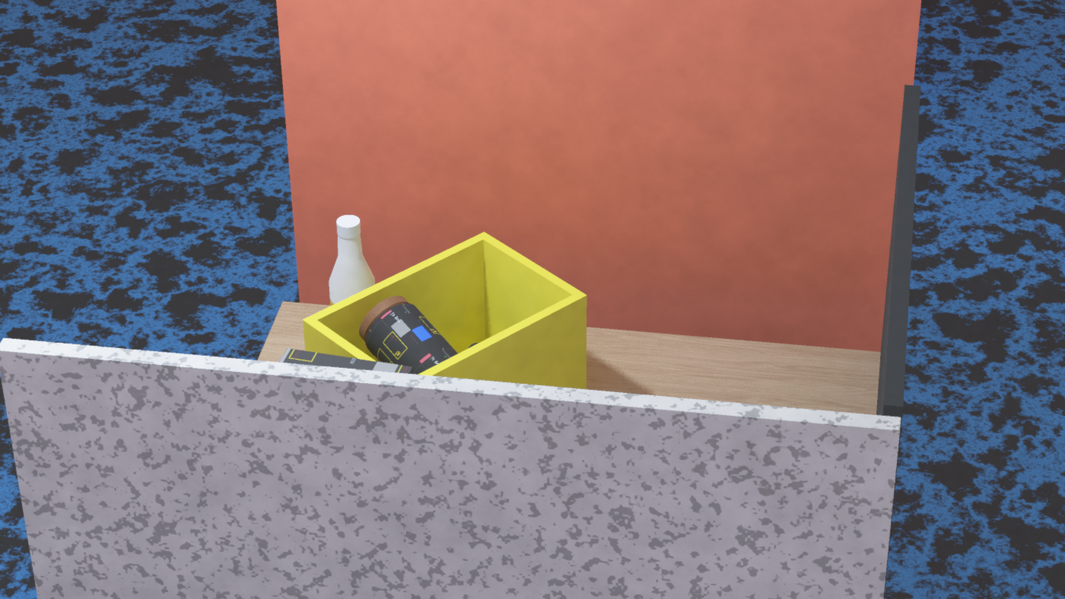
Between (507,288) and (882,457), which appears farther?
(507,288)

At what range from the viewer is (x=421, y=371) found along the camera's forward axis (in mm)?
2961

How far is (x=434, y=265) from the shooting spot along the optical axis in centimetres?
312.2

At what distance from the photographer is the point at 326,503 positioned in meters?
2.33

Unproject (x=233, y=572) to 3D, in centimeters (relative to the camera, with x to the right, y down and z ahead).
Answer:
(-29.7, 27.2, 239.5)

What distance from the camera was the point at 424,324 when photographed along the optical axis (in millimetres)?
2998

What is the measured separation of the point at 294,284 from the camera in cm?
475.3

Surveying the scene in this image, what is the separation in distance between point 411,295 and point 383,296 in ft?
0.16

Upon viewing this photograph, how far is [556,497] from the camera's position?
7.463ft

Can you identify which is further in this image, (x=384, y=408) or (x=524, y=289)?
(x=524, y=289)

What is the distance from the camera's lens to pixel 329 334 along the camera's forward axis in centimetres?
299.0

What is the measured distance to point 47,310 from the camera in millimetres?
4687

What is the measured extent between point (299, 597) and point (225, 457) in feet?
0.59

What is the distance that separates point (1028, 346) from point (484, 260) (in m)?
1.71

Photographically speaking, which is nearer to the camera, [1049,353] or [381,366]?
[381,366]

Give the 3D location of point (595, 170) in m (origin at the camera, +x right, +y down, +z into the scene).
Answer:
(0.086, -0.176, 3.291)

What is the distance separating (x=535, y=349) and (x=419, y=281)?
0.19m

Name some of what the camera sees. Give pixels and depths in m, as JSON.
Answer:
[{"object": "jar", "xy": [403, 336], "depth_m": 2.982}]
